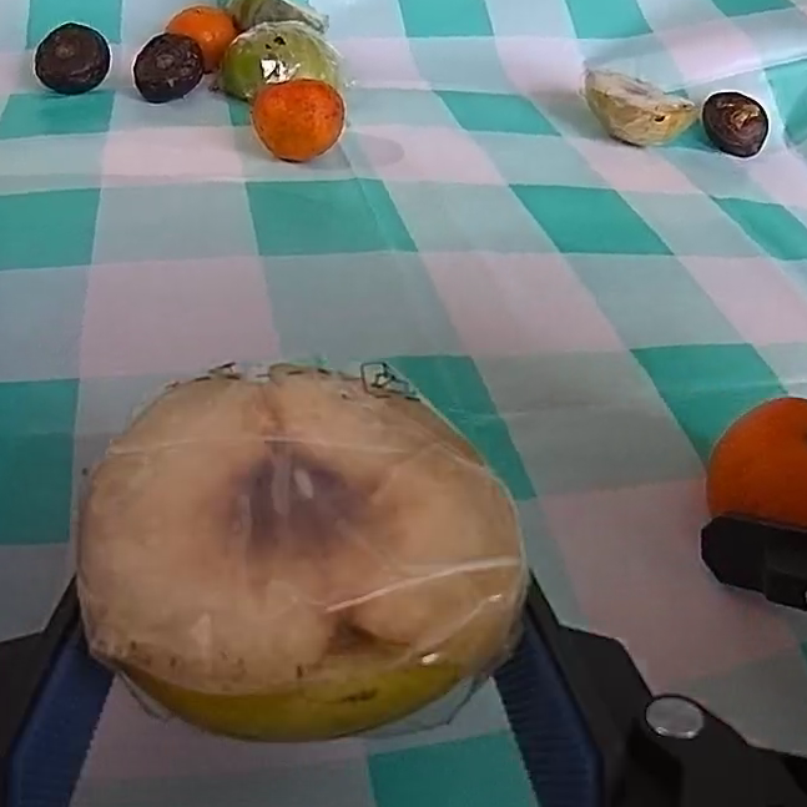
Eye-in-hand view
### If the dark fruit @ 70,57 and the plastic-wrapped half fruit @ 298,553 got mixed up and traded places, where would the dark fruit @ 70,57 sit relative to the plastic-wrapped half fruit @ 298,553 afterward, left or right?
Right

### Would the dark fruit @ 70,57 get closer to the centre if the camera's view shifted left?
Yes

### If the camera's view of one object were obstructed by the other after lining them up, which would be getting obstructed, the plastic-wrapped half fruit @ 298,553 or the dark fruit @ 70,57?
The dark fruit

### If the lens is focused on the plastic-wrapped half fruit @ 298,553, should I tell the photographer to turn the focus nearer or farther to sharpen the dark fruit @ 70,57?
Farther

